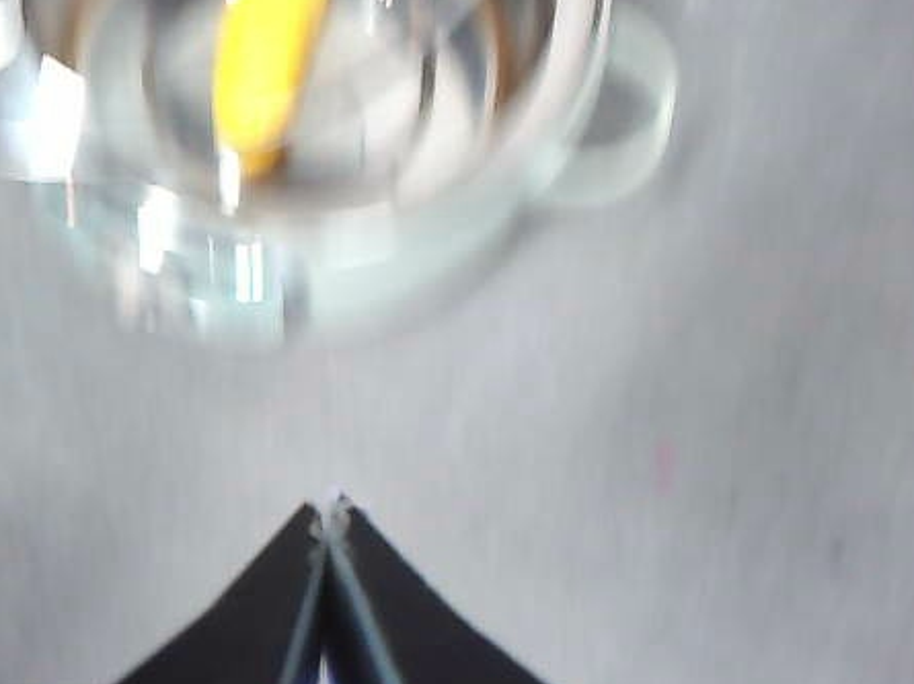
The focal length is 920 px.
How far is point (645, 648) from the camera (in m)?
0.422
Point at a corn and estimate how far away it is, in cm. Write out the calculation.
Location: (274, 11)
Endpoints: (222, 10), (320, 29)
Apparent span = √((320 − 222)² + (29 − 10)²) = 100 px
Actual span ≈ 4.4 cm
Depth = focal length × actual span ÷ apparent span = 920 × 4.4 ÷ 100 = 40.5 cm
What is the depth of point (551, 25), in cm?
34.1
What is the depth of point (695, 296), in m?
0.458
